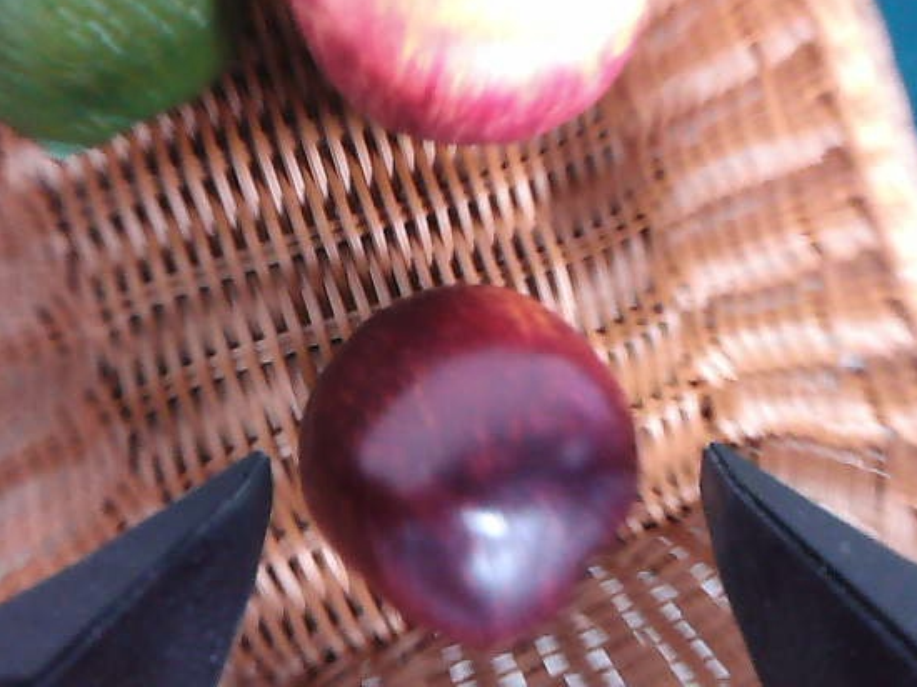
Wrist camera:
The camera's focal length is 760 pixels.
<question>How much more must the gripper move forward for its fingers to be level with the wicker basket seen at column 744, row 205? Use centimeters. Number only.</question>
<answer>5.5</answer>
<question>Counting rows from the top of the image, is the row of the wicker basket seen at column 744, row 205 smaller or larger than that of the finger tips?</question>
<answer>Smaller.</answer>
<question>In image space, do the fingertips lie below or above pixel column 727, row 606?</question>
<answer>Above.</answer>
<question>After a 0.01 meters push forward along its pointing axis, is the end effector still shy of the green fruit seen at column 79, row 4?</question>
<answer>Yep.</answer>
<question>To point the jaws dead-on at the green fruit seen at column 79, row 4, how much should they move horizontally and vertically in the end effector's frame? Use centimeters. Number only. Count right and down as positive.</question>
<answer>(-6.9, -7.1)</answer>
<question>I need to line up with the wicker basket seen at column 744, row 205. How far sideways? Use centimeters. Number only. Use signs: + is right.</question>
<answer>+5.4</answer>
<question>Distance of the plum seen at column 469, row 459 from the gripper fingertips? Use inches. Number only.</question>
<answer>0.2</answer>
